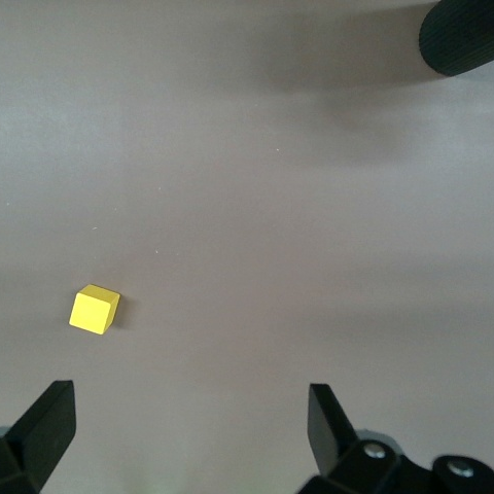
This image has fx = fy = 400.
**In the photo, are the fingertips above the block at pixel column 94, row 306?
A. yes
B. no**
B

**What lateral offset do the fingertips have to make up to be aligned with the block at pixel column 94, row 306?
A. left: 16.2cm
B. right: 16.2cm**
A

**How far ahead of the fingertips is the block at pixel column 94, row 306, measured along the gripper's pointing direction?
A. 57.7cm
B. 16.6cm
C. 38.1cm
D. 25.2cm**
C

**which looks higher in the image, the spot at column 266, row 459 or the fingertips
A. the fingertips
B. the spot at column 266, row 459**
A

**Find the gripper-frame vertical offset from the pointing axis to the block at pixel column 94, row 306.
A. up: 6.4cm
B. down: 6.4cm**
B

